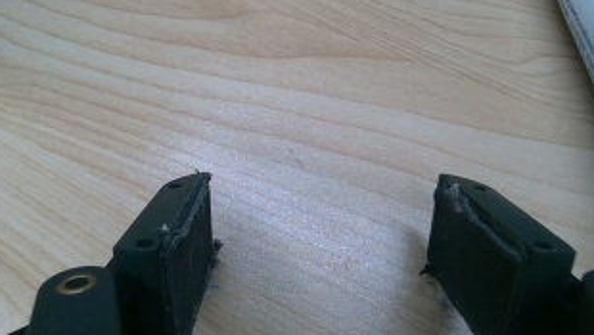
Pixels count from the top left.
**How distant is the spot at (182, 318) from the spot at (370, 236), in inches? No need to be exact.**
2 in

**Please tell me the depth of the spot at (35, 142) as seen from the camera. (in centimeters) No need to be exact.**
12 cm

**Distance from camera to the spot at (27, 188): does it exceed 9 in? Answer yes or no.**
No

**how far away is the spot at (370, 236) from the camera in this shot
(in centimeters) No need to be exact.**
11 cm

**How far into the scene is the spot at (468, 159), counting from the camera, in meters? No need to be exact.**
0.12 m

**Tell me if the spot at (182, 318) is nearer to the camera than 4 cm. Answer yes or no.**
No

